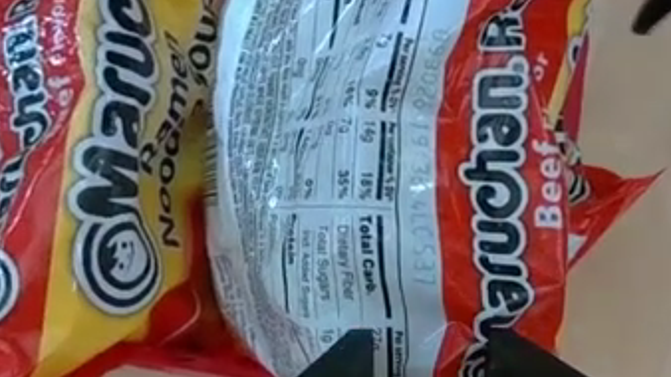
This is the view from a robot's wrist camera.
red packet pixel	(402, 135)
